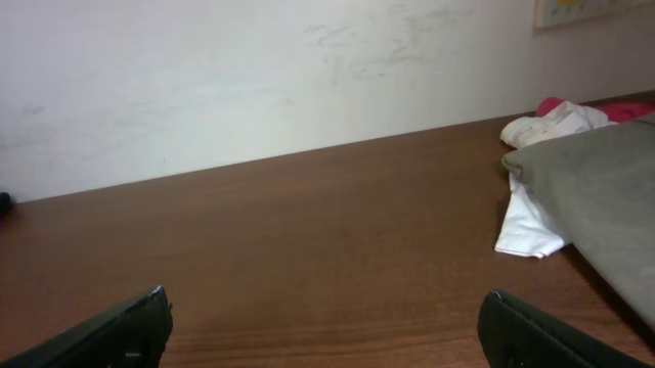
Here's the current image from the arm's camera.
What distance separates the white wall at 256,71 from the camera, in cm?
~56.4 cm
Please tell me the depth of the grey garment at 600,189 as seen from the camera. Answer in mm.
~328 mm
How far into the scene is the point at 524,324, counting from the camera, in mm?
~75 mm
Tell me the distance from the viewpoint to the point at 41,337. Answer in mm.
~344 mm
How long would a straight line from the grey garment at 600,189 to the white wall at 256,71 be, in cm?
~49.8 cm
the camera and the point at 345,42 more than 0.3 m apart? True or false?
true
